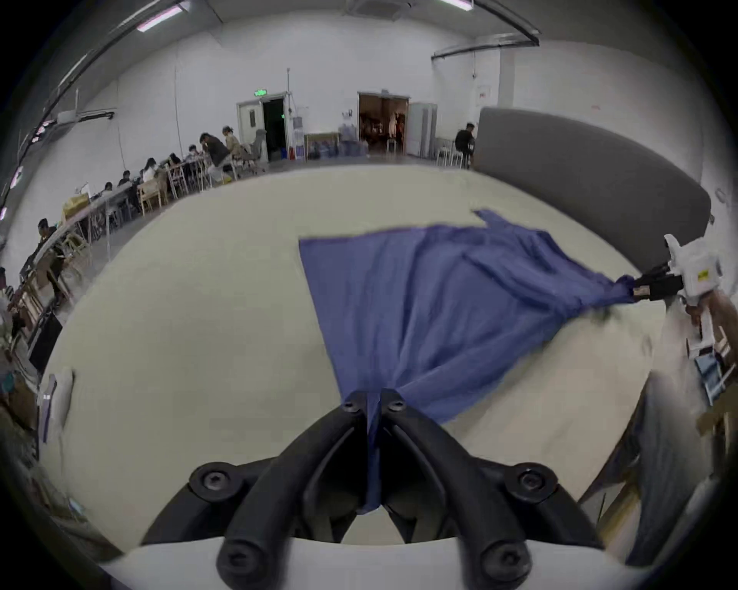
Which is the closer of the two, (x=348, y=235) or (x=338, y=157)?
(x=348, y=235)

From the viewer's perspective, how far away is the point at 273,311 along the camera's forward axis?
263mm

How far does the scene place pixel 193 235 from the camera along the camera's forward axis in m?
0.468

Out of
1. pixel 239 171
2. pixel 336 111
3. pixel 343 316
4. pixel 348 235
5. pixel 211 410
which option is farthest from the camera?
pixel 336 111

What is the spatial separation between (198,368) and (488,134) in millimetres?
1698

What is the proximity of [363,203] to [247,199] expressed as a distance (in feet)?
1.480

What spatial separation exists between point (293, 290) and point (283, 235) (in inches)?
7.60

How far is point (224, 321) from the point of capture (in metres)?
0.246

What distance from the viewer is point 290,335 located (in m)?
0.235

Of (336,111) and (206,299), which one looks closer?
(206,299)

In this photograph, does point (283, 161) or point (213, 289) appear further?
point (283, 161)

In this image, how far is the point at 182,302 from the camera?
0.270m

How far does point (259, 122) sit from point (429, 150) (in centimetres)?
509.5

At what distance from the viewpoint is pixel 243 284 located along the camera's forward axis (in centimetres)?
30.4

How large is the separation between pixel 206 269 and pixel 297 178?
2.529ft

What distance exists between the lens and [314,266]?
32.7 cm

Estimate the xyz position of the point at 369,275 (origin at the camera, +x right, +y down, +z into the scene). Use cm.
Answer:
(0.0, -2.8, 30.3)

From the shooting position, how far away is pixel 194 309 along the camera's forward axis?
0.260m

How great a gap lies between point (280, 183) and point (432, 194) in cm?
64.3

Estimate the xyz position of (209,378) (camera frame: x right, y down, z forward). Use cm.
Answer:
(-17.2, 8.9, 18.4)

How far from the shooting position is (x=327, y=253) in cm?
35.1

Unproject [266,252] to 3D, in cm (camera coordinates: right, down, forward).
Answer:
(-19.1, -8.1, 37.6)

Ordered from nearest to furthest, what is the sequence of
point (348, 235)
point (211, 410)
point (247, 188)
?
point (211, 410) → point (348, 235) → point (247, 188)
